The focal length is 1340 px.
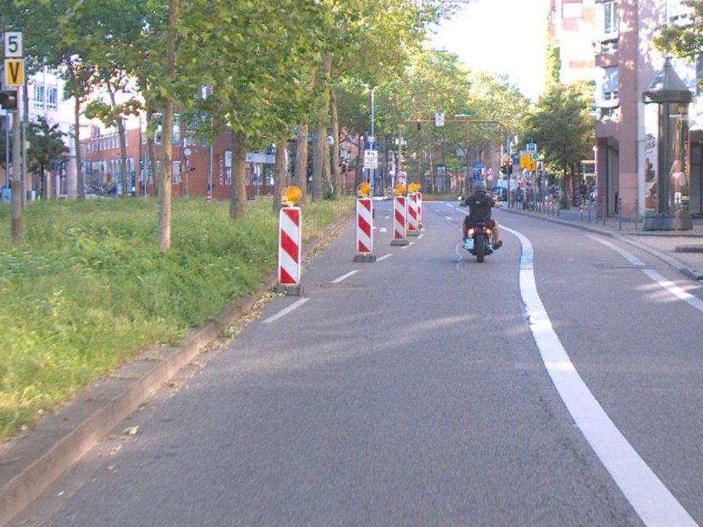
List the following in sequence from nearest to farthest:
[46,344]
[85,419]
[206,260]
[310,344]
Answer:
[85,419] < [46,344] < [310,344] < [206,260]

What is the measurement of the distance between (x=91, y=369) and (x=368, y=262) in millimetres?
17295

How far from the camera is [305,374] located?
10.9m

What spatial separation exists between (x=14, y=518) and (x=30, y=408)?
1.79 meters

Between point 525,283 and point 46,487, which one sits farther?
point 525,283

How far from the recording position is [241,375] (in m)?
10.7

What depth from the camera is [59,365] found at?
9.21 metres

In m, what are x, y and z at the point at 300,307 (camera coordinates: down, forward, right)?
(0.52, 16.80, -0.63)

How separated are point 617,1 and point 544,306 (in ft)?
135

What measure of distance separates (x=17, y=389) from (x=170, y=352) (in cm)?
294

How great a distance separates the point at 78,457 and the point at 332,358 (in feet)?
15.1

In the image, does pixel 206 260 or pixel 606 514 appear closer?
pixel 606 514

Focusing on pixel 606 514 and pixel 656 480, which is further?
pixel 656 480

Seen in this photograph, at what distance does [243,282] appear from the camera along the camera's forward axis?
673 inches

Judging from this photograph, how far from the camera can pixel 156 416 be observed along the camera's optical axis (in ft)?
29.4

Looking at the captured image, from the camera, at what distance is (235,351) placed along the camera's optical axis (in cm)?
1246

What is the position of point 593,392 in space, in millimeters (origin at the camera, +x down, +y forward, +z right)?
(917, 9977, 1810)

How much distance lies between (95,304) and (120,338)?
4.23ft

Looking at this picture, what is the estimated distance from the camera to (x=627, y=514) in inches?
248

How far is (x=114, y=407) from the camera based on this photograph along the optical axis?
8.49 metres

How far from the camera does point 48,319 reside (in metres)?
10.7

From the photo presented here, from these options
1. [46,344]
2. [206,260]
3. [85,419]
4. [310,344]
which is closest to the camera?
[85,419]

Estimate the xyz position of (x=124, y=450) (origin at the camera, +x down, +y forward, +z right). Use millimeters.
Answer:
(1014, 7879, -1294)
